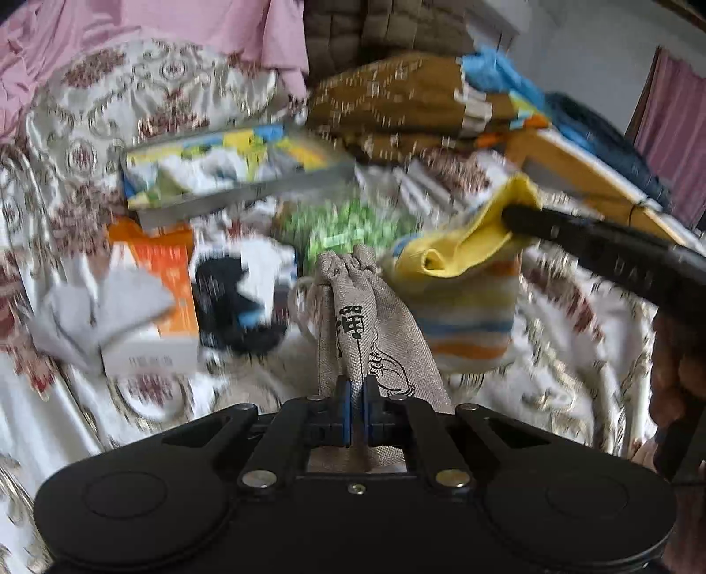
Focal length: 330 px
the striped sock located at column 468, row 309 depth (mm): 204
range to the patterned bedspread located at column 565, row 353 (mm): 344
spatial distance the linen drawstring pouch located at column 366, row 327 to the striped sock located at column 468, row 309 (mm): 78
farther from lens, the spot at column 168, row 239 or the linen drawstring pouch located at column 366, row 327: spot at column 168, row 239
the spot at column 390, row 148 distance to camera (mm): 546
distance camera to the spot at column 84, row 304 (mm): 190
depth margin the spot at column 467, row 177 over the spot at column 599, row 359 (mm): 198
